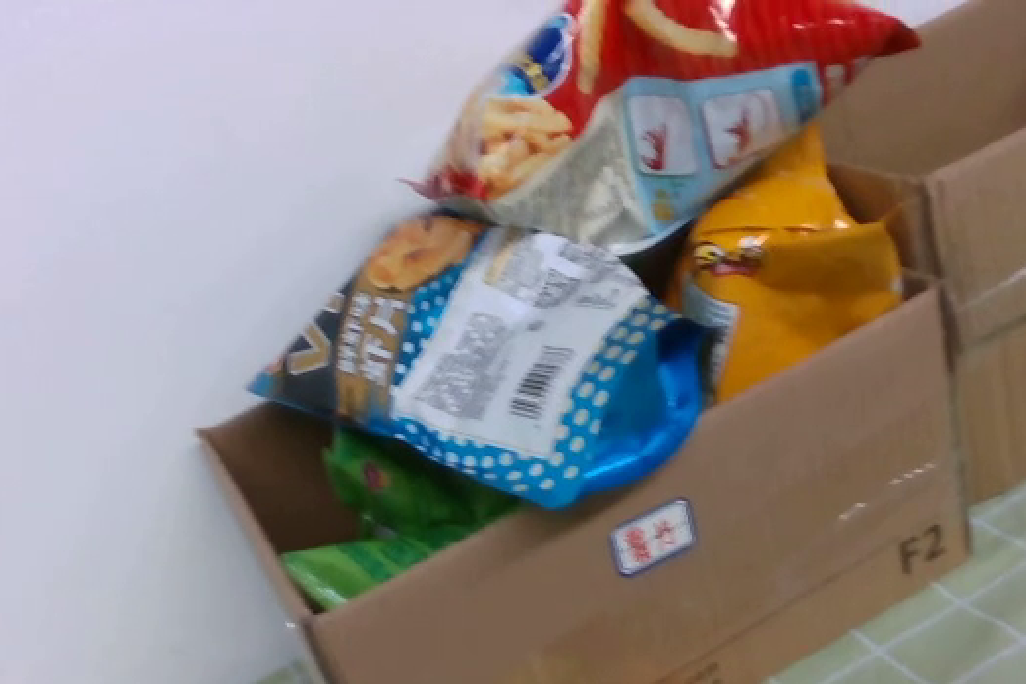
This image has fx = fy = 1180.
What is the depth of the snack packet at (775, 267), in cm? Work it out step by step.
Actual size ≈ 7.6 cm
Edge pixels: (733, 193), (821, 347)
Size in pixels = √((821 - 733)² + (347 - 193)²) = 177 px
Distance from the camera = focal length × actual size / size in pixels = 1180 × 7.6 / 177 = 50.7 cm
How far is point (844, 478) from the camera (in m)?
0.52
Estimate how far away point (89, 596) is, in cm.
62.0
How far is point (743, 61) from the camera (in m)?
0.49
